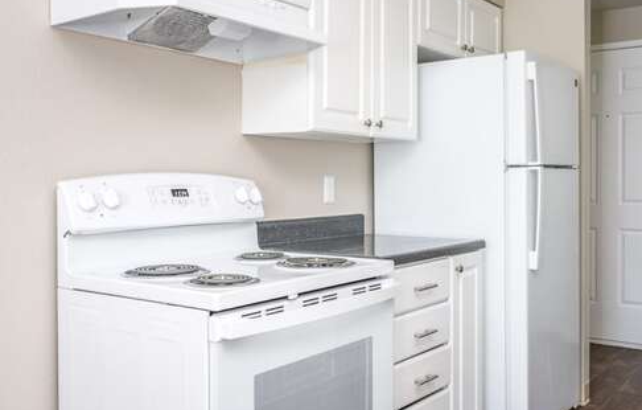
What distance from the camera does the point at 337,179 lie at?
9.63 ft

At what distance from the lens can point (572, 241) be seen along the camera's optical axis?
3188mm

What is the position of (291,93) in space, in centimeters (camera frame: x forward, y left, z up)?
(231, 10, 39)

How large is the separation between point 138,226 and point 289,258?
1.53 feet

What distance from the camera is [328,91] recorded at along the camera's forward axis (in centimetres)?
235

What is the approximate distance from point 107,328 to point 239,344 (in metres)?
0.37

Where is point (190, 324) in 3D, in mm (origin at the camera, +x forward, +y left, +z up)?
(1488, 285, -262)

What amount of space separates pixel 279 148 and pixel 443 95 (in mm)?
796

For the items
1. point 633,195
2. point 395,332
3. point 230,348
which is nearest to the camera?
point 230,348

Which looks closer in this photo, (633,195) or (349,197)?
(349,197)

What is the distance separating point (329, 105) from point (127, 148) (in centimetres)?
72

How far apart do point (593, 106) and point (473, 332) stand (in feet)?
8.47

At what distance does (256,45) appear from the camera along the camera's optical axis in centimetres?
220

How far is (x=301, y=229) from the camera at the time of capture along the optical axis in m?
2.68

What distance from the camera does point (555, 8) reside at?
11.5ft

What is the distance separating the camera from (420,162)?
295 centimetres

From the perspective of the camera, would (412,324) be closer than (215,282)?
No

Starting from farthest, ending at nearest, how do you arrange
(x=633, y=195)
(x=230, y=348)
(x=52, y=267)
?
(x=633, y=195) > (x=52, y=267) > (x=230, y=348)

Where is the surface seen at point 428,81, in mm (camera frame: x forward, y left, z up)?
(2935, -478, 549)

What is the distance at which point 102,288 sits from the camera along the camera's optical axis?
5.57 ft

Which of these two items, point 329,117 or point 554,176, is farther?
point 554,176

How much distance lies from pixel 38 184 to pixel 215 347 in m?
0.71

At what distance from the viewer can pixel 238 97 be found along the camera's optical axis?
2.40 metres
